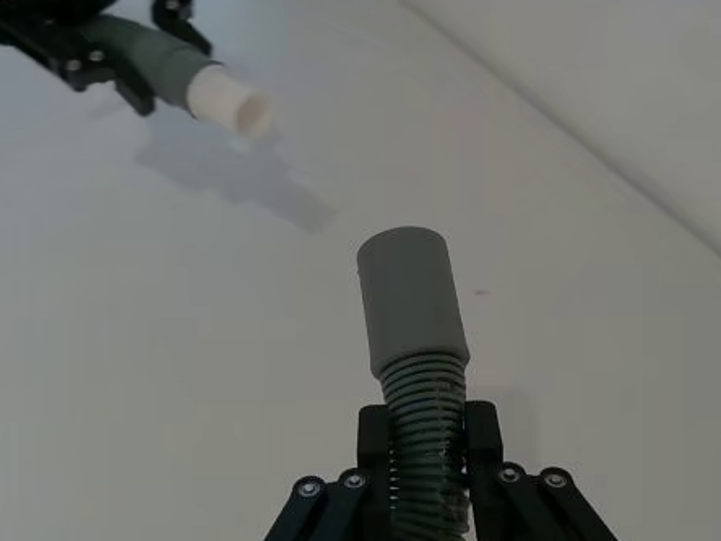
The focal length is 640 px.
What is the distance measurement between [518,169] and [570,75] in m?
0.095

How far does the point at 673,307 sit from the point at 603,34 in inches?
7.84

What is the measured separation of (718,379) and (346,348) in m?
0.209

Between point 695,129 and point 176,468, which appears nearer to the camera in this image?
point 176,468

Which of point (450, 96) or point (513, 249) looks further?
point (450, 96)

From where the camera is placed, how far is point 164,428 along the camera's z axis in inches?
12.92

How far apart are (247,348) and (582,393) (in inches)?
7.29

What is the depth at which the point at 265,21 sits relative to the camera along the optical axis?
571 mm

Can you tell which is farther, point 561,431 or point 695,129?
point 695,129

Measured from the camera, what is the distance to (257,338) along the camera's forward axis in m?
0.361

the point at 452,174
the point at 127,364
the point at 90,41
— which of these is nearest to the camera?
the point at 90,41

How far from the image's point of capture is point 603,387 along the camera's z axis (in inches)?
13.38

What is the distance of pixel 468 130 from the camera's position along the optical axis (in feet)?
1.562

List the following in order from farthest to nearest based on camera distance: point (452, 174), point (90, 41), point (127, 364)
1. point (452, 174)
2. point (127, 364)
3. point (90, 41)

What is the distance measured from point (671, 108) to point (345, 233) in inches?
9.20

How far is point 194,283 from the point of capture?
38.4 cm

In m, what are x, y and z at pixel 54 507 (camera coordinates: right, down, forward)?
(-0.142, 0.110, 0.300)

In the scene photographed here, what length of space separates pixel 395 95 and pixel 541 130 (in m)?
0.116

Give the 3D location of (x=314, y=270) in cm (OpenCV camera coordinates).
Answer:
(-2.7, 0.0, 39.0)

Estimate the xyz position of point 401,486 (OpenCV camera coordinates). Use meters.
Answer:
(0.010, 0.054, 0.158)

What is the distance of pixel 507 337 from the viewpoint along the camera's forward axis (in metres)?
0.361

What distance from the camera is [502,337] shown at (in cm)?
36.1

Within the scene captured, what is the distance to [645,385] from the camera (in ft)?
1.116
